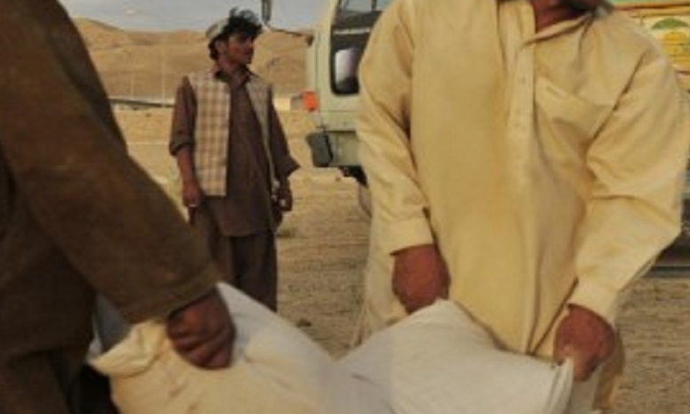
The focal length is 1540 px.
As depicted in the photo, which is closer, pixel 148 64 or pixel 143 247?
pixel 143 247

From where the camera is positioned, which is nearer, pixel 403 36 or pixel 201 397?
pixel 201 397

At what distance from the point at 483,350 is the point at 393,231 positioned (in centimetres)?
36

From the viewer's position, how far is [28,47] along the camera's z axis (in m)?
1.80

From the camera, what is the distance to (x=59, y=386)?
1.96 m

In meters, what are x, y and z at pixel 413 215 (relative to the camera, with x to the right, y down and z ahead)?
(0.13, 0.02, 2.83)

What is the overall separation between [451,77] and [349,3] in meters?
6.76

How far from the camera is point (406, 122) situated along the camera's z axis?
291 cm

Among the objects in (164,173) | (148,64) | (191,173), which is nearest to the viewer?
(191,173)

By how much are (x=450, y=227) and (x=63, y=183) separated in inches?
44.9

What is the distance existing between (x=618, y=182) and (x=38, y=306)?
1216 mm

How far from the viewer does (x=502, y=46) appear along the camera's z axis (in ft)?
9.04

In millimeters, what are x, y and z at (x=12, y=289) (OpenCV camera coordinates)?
(-395, 99, 1909)

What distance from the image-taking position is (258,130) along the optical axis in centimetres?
651

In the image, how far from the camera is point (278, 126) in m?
6.69

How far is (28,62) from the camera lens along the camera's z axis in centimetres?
179

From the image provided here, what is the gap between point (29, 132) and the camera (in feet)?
5.88

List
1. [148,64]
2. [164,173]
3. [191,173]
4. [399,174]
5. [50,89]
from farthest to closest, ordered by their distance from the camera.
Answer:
[148,64]
[164,173]
[191,173]
[399,174]
[50,89]

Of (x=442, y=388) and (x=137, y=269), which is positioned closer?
(x=137, y=269)

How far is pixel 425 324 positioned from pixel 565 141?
437 mm

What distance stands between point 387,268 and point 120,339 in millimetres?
1020

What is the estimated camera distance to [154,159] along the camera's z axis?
2273cm

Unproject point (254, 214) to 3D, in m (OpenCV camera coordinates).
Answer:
(-0.37, 0.03, 6.41)
